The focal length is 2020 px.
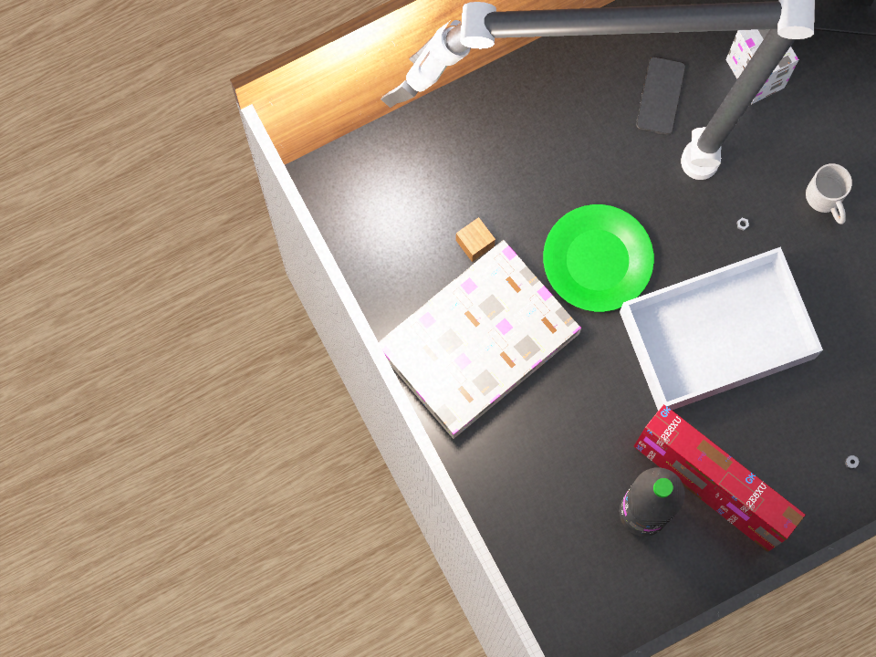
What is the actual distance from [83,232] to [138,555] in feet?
2.411

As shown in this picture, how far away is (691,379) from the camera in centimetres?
363.2

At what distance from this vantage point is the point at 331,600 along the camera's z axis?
434.2 cm

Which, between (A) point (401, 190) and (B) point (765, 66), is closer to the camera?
(B) point (765, 66)

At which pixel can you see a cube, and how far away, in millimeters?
(475, 239), 3638 millimeters

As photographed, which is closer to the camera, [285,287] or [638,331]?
[638,331]

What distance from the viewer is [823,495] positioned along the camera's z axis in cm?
359.1

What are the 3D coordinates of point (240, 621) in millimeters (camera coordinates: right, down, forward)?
(-423, 628, 4332)

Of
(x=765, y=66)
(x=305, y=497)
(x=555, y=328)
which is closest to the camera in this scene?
(x=765, y=66)

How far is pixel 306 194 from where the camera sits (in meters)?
3.708

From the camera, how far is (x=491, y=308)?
142.07 inches

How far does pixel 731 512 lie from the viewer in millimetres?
3500

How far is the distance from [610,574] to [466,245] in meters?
0.638

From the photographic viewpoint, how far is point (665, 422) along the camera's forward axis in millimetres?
3412

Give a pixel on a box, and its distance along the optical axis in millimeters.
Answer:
[478, 338], 3597 millimeters

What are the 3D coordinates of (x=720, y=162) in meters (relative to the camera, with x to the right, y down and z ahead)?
(0.506, -0.297, 3.628)

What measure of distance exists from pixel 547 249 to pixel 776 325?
43.4 centimetres

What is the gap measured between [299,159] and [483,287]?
425mm

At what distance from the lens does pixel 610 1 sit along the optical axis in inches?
148.94
